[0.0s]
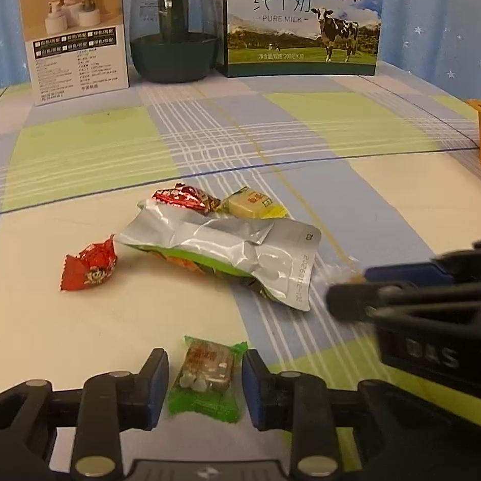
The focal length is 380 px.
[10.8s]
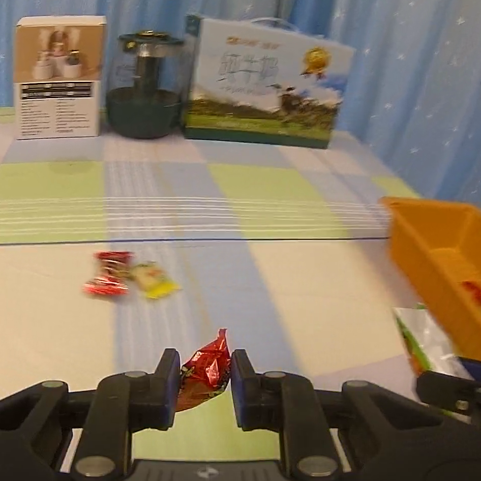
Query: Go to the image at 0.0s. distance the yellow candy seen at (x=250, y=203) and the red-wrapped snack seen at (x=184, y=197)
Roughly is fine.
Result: approx. 2 in
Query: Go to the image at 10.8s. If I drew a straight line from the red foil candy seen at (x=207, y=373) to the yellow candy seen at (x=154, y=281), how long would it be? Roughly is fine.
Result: approx. 8 in
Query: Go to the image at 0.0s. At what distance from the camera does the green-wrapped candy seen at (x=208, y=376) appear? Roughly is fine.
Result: approx. 6 in
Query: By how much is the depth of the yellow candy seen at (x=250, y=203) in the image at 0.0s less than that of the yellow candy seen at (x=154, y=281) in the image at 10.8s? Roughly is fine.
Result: 3 in
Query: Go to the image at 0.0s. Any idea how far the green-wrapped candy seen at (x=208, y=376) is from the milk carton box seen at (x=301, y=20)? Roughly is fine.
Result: approx. 21 in
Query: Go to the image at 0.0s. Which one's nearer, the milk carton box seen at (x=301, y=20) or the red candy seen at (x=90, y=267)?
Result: the red candy
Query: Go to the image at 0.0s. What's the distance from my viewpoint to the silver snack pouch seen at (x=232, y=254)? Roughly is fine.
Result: approx. 8 in
